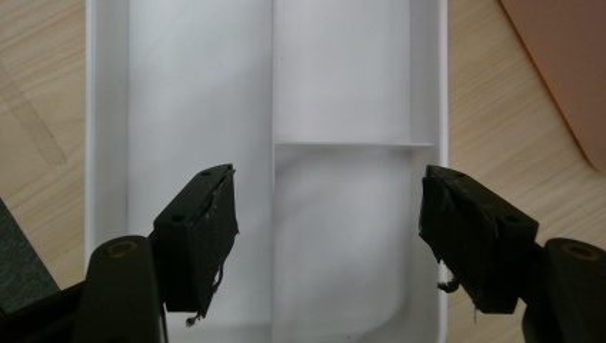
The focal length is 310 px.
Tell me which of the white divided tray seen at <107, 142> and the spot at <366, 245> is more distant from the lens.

the spot at <366, 245>

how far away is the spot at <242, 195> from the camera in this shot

16.3 cm

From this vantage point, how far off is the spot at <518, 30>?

17.5 cm

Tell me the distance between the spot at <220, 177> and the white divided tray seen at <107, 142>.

8.3 cm

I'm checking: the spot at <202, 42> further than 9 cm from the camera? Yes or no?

yes

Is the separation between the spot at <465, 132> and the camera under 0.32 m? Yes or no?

yes

